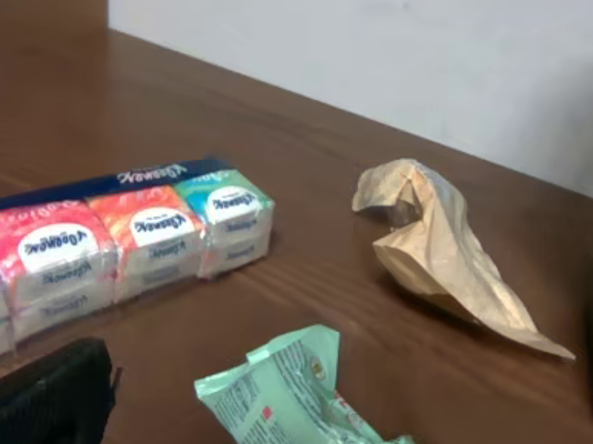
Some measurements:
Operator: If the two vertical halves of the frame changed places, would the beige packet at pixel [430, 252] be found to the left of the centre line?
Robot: Yes.
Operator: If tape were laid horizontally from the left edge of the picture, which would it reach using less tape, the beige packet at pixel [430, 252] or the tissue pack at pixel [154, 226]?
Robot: The tissue pack.
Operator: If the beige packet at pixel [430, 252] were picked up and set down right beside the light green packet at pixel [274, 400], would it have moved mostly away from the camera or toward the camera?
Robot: Toward the camera.
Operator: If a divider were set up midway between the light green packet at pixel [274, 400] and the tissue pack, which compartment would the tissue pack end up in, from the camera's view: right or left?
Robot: Left.
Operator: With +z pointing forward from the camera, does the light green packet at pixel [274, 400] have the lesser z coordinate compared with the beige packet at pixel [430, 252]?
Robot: Yes.
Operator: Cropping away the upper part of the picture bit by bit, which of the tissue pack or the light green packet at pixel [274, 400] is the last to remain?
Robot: The light green packet.
